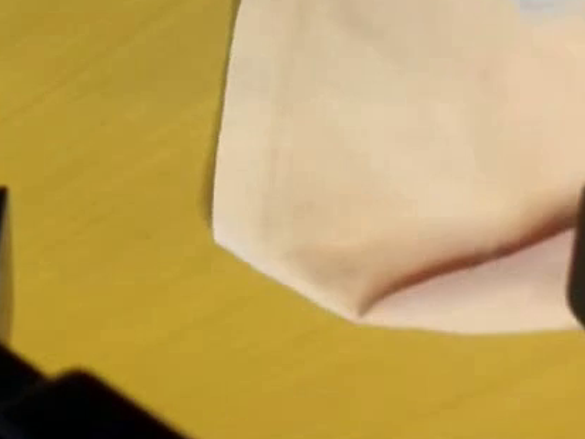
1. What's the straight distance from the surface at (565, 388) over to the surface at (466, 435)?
Roughly 43 mm in a straight line.
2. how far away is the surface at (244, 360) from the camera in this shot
About 412 mm from the camera.
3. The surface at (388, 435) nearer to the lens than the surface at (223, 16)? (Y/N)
N
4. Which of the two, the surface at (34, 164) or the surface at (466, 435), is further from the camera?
The surface at (466, 435) is further away.
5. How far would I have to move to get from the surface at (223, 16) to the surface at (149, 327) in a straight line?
They're about 135 mm apart.
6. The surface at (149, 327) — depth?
Its depth is about 400 mm.
